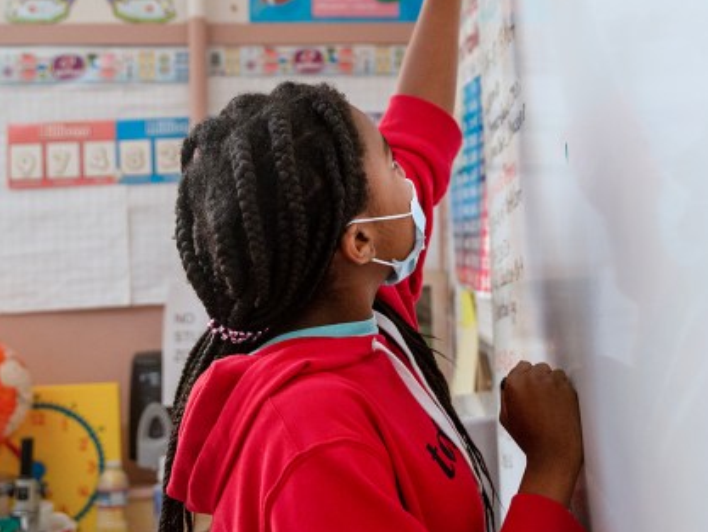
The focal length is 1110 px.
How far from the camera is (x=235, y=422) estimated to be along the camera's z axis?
0.80 metres

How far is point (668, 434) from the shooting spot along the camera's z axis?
69 centimetres

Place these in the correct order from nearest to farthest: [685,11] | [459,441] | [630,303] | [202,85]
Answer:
[685,11], [630,303], [459,441], [202,85]

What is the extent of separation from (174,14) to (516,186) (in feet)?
5.07

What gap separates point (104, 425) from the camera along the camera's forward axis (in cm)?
245

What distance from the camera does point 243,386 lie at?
2.66 ft

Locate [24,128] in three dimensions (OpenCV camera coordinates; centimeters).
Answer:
(-72, -30, 249)

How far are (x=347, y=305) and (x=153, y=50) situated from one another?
172 centimetres

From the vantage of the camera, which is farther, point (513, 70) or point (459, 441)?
point (513, 70)

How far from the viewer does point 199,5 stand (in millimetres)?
2432

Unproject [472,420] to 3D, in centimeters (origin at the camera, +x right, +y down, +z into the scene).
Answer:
(13, 17, 126)

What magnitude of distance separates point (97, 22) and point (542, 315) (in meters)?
1.73

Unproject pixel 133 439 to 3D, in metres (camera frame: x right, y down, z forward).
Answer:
(-0.47, 0.37, 2.49)

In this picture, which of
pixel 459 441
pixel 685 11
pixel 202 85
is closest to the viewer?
pixel 685 11

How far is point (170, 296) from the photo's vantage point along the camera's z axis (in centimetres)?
248

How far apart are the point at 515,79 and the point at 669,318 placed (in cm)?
48

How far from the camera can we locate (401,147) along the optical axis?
3.63 feet

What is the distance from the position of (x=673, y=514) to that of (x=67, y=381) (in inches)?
78.3

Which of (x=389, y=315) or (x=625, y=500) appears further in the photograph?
(x=389, y=315)

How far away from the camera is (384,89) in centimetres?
248

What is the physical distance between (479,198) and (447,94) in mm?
535

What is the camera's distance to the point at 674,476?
685 mm

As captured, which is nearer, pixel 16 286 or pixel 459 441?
pixel 459 441
